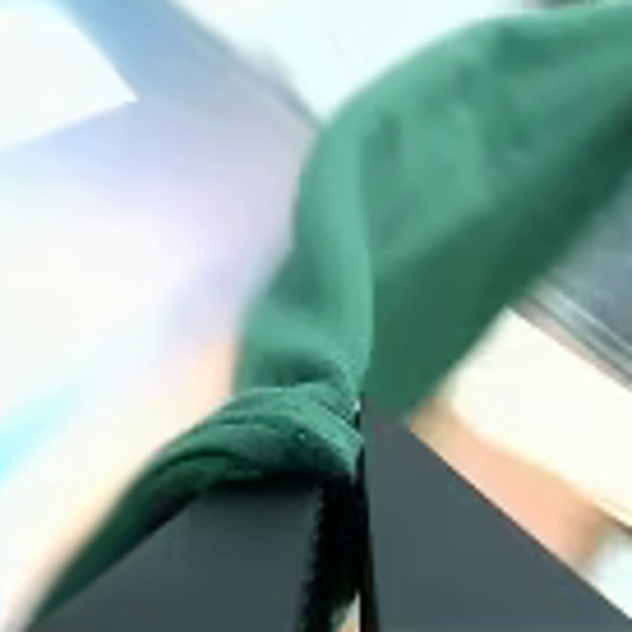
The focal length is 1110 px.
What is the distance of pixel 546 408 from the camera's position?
1.104 metres

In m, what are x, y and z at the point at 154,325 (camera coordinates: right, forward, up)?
(-0.143, 0.990, -0.008)

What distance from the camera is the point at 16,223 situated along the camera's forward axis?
1005 mm

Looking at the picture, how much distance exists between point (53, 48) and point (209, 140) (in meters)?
0.201

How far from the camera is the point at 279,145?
129.1 centimetres

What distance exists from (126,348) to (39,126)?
0.974 feet

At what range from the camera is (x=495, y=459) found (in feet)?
3.466

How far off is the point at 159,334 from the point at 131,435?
0.408 ft

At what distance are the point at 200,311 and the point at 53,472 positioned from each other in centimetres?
24.9

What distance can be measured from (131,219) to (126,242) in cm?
3.7

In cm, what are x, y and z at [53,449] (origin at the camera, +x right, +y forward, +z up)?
(-19.8, 84.5, -10.1)

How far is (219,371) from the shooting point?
983 millimetres

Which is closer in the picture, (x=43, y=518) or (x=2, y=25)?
(x=43, y=518)

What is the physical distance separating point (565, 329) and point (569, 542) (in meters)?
0.317

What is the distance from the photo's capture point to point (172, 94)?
126.8 centimetres

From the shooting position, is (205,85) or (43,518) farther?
(205,85)

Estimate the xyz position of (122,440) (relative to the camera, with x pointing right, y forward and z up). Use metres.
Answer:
(-0.152, 0.880, -0.098)

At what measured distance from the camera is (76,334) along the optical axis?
94.0 centimetres

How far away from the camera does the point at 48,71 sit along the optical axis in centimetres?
119.0

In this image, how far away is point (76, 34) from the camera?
49.84 inches
